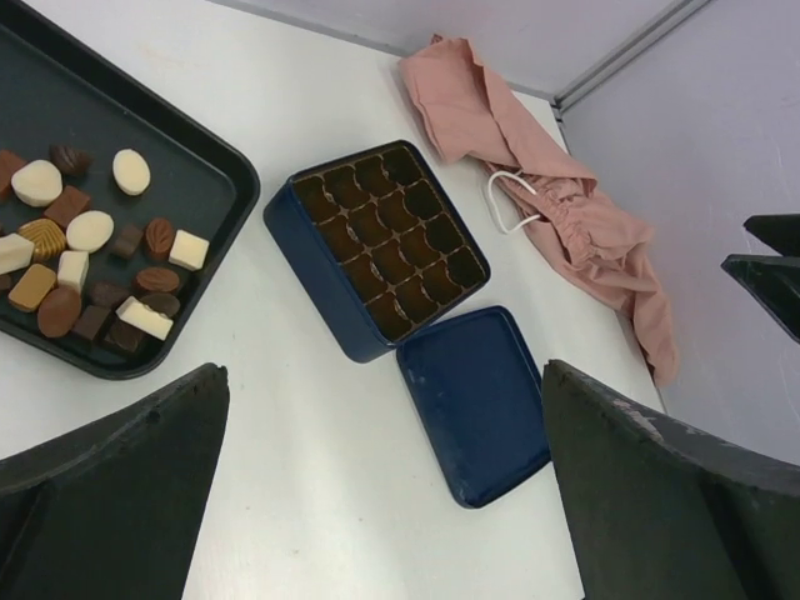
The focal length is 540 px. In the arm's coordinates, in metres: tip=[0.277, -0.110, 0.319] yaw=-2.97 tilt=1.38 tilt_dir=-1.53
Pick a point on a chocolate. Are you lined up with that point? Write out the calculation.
Chocolate: pixel (70, 159)
Where the gripper would land, going straight down: (154, 491)
Offset right in the image ≈ -0.109 m
Offset up in the image ≈ 0.234 m
Image right, in the arm's axes = (cos(yaw), sin(yaw)) = (cos(-2.97), sin(-2.97)) = (-0.985, -0.171)
Image up, in the arm's axes = (-sin(yaw), cos(yaw)) = (0.171, -0.985)
Move = offset right × image right + offset up × image up = -0.109 × (-0.985, -0.171) + 0.234 × (0.171, -0.985) = (0.147, -0.212) m
Goal = tip + move = (0.277, -0.110) + (0.147, -0.212) = (0.424, -0.322) m
Length of the move = √(0.147² + (-0.212)²) = 0.258 m
Lined up (within 0.02 m)? 0.258 ≥ 0.02, so no
